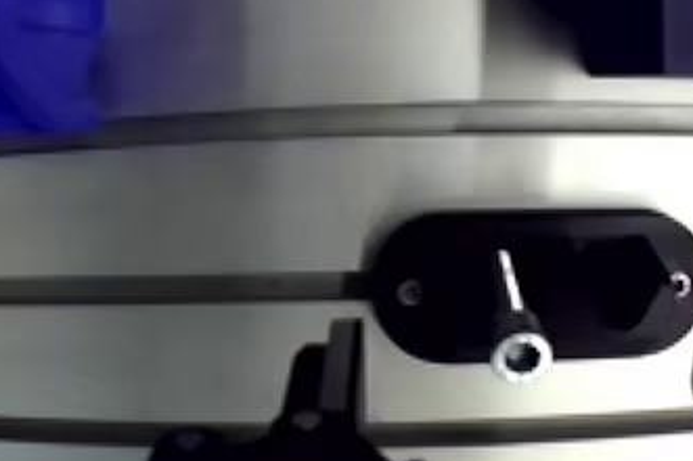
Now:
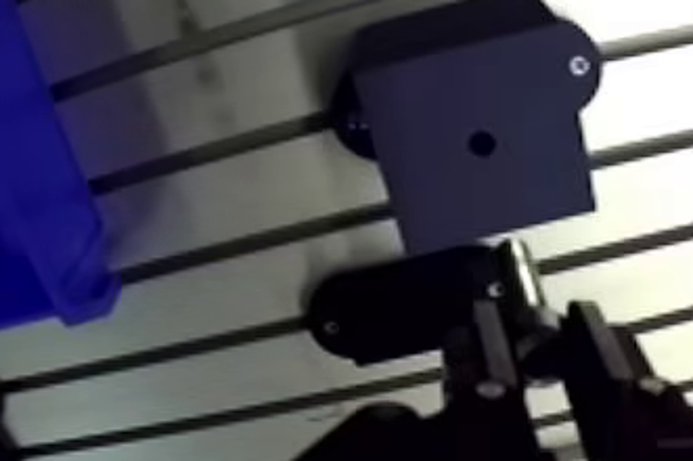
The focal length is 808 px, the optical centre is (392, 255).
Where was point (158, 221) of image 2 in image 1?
[188, 53]
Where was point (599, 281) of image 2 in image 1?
out of view
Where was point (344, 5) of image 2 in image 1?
out of view
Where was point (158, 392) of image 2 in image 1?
[81, 361]
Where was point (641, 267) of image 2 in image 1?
out of view
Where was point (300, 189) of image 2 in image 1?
[429, 50]
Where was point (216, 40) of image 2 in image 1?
out of view
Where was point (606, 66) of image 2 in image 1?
out of view
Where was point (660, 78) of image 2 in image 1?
out of view
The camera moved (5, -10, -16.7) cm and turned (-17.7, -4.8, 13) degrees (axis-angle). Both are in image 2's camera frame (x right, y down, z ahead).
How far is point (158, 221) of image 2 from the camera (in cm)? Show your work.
Match in image 1: (188, 53)
Lens distortion: too large to triangulate
Depth ≈ 37.7 cm
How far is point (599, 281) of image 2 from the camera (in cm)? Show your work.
Match in image 1: out of view, so can't triangulate
Depth ≈ 39.6 cm
